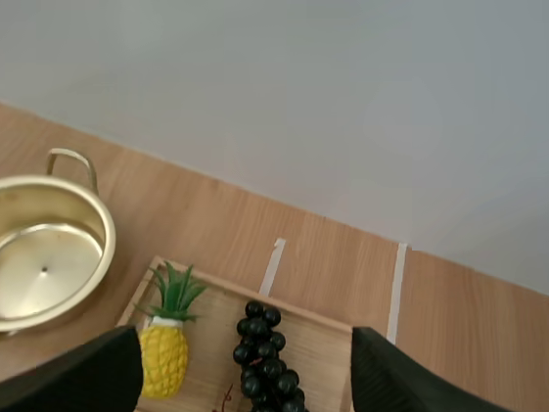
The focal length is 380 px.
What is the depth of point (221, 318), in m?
0.420
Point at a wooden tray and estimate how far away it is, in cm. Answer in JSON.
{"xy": [316, 352], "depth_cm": 42.3}
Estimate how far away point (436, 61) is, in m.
0.316
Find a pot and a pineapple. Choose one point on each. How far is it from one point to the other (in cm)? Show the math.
Pot: pixel (44, 229), depth: about 40.9 cm
Pineapple: pixel (163, 342), depth: about 34.2 cm
Gap in the image plane: about 18.5 cm
Depth gap = 40.9 - 34.2 = 6.7 cm
Total distance = sqrt(gap in the image plane^2 + depth gap^2) = sqrt(18.5^2 + 6.7^2) = 19.7 cm
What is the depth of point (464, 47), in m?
0.301
